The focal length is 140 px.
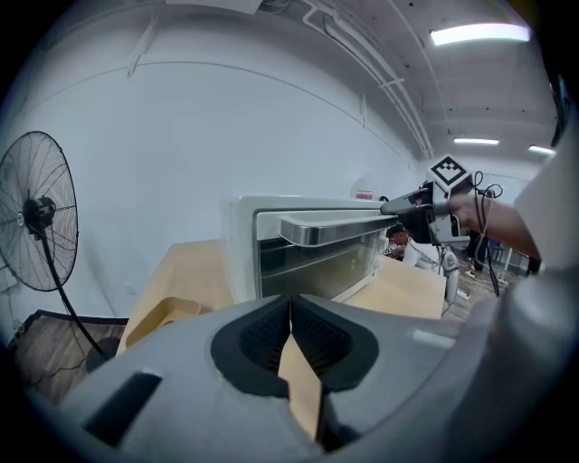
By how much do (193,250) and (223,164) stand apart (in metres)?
0.594

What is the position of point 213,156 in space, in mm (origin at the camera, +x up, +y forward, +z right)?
(487, 778, -509)

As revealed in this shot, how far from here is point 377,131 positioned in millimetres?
1758

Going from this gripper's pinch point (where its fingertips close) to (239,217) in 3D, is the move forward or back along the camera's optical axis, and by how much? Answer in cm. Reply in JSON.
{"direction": "forward", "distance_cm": 2.6}

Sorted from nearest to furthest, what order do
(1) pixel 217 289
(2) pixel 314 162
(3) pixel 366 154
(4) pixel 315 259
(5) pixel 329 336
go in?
1. (5) pixel 329 336
2. (4) pixel 315 259
3. (1) pixel 217 289
4. (2) pixel 314 162
5. (3) pixel 366 154

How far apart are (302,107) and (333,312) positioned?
1549 millimetres

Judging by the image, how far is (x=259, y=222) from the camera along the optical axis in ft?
0.485

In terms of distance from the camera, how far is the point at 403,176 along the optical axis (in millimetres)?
2524

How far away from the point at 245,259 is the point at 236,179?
896mm

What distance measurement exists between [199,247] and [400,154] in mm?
3873

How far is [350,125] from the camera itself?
1.398 m

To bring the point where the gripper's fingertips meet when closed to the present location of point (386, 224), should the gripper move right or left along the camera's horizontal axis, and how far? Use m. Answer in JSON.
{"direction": "right", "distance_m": 0.167}

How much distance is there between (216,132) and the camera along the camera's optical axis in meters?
0.749

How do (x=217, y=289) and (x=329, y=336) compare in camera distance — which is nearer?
(x=329, y=336)

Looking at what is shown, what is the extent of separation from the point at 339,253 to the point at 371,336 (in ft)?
0.869

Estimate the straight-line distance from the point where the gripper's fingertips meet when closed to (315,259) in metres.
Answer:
0.157

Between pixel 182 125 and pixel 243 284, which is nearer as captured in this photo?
pixel 243 284

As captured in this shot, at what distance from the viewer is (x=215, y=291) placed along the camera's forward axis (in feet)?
1.177

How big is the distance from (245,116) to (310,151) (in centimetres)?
63.9

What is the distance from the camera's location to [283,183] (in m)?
1.088

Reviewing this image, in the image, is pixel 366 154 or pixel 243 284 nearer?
pixel 243 284

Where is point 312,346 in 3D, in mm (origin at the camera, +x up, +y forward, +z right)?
(-83, 78, 16)

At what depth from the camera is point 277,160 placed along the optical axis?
1019mm

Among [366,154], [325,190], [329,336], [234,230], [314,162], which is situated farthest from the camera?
[366,154]

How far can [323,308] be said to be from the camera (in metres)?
0.081

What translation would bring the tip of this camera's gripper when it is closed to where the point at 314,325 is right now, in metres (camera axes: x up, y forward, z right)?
(-0.009, -0.033, 0.008)

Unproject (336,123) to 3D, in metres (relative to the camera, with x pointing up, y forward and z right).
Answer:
(1.206, 1.272, 0.527)
